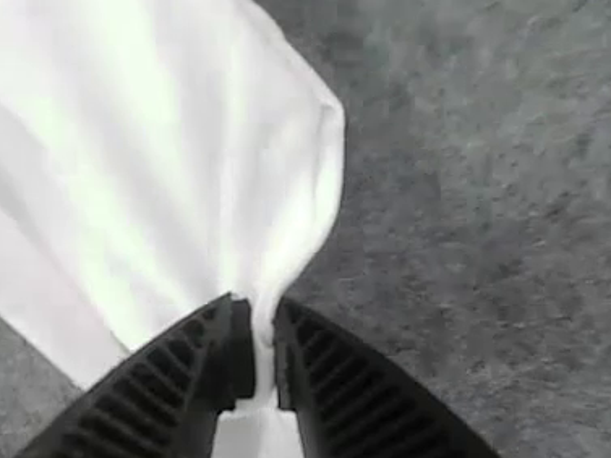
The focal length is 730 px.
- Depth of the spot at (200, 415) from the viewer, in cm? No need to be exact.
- 11 cm
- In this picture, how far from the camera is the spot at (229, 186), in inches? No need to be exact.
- 6 in
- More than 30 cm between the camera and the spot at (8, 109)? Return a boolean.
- False
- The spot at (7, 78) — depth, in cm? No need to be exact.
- 14 cm
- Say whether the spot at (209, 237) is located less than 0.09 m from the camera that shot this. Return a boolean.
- False
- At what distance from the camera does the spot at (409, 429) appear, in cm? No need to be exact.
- 10 cm
